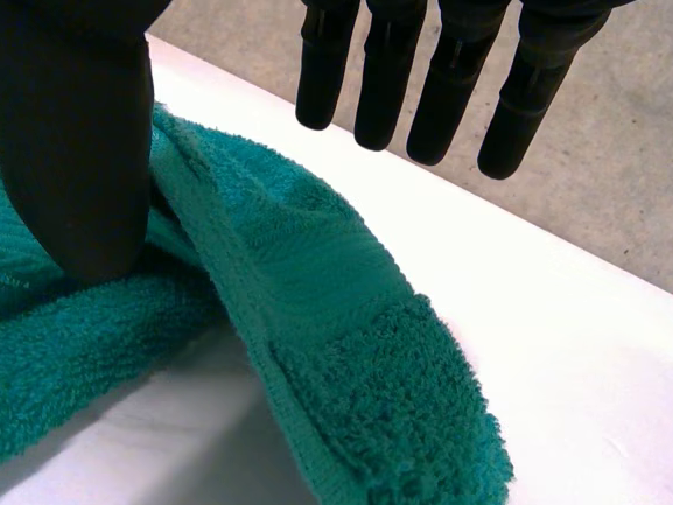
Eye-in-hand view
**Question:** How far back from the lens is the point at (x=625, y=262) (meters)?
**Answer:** About 0.511 m.

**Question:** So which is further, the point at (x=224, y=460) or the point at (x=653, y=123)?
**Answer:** The point at (x=653, y=123).

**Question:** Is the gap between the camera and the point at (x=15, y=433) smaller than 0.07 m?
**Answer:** No.

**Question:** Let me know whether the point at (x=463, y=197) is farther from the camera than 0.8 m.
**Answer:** No.

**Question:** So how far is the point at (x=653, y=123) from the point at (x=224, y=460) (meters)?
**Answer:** About 0.524 m.

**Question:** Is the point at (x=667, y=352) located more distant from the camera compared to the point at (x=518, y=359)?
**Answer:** Yes.

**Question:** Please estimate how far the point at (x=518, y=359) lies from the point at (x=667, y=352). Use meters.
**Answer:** About 0.167 m.

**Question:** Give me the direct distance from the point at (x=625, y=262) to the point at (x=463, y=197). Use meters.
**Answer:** About 0.187 m.

